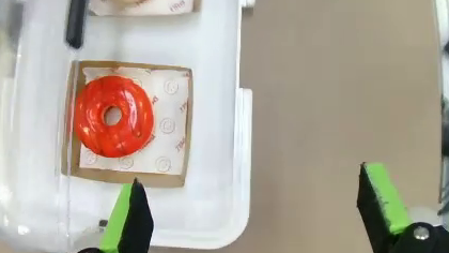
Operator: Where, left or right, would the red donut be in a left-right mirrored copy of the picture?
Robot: Right
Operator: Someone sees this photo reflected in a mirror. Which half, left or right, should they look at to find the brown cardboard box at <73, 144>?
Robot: Right
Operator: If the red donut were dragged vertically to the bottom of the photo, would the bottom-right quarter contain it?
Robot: No
